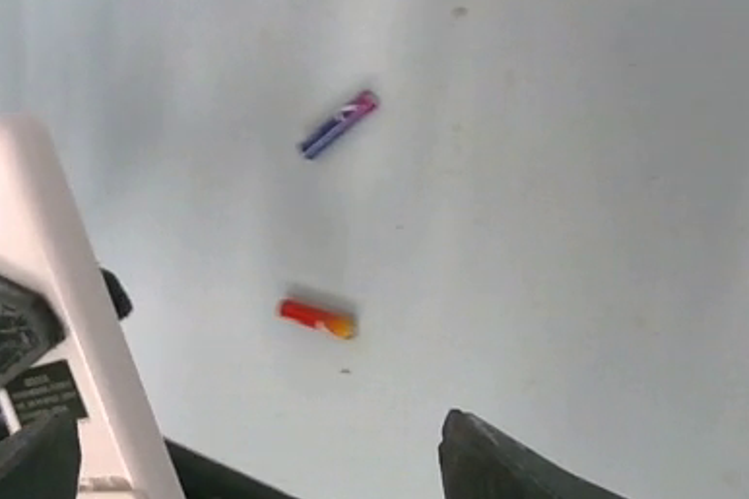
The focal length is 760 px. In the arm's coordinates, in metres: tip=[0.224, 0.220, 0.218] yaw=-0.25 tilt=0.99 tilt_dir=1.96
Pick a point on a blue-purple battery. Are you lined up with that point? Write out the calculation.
Blue-purple battery: pixel (361, 107)
Spot straight below the gripper: (608, 319)
Gap right in the picture ≈ -0.110 m
Gap up in the picture ≈ 0.090 m
Picture right, in the arm's axes = (cos(yaw), sin(yaw)) = (cos(-0.25), sin(-0.25)) = (0.969, -0.247)
Picture up, in the arm's axes = (-sin(yaw), cos(yaw)) = (0.247, 0.969)
Move = gap right × picture right + gap up × picture up = -0.110 × (0.969, -0.247) + 0.090 × (0.247, 0.969) = (-0.084, 0.114) m
Target = tip + move = (0.224, 0.220) + (-0.084, 0.114) = (0.140, 0.334) m
Distance to move = √((-0.084)² + 0.114²) = 0.142 m
Lined up (within 0.02 m)? 0.142 ≥ 0.02, so no
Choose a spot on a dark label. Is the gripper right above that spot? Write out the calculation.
Dark label: pixel (43, 391)
Spot straight below the gripper: (608, 319)
Gap right in the picture ≈ -0.086 m
Gap up in the picture ≈ -0.007 m
Picture right, in the arm's axes = (cos(yaw), sin(yaw)) = (cos(-0.25), sin(-0.25)) = (0.969, -0.247)
Picture up, in the arm's axes = (-sin(yaw), cos(yaw)) = (0.247, 0.969)
Move = gap right × picture right + gap up × picture up = -0.086 × (0.969, -0.247) + (-0.007) × (0.247, 0.969) = (-0.085, 0.014) m
Target = tip + move = (0.224, 0.220) + (-0.085, 0.014) = (0.139, 0.234) m
Distance to move = √((-0.085)² + 0.014²) = 0.086 m
Lined up (within 0.02 m)? 0.086 ≥ 0.02, so no
